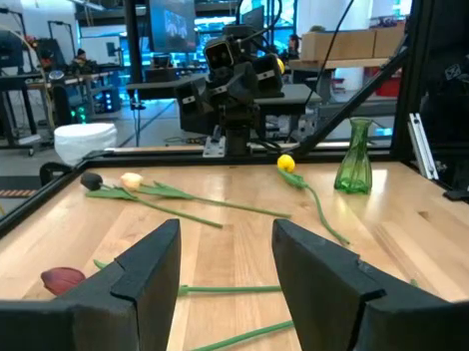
Measured against the claw, the dark red tulip at <61, 278> lies left.
Along the gripper's pointing direction, the dark red tulip at <61, 278> lies ahead of the fingertips by 19.2 centimeters.
To bring the jaws onto the dark red tulip at <61, 278> vertically in the wrist view, the gripper should travel 15.8 centimeters down.
